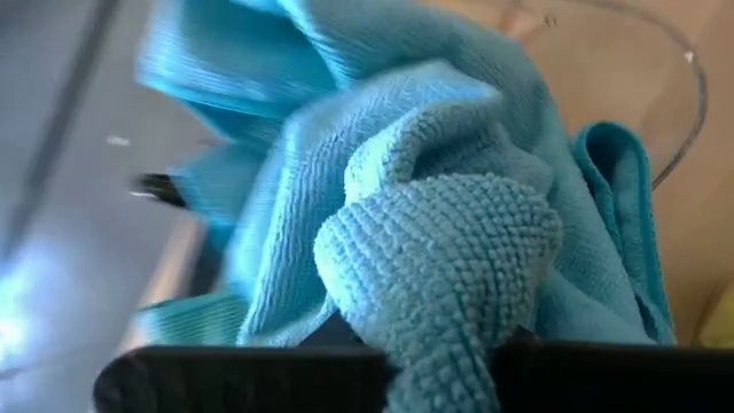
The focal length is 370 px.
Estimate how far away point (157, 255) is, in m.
1.32
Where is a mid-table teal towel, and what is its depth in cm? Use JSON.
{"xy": [404, 179], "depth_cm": 8.2}
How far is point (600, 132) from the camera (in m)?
0.12
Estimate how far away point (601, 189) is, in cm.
12.0
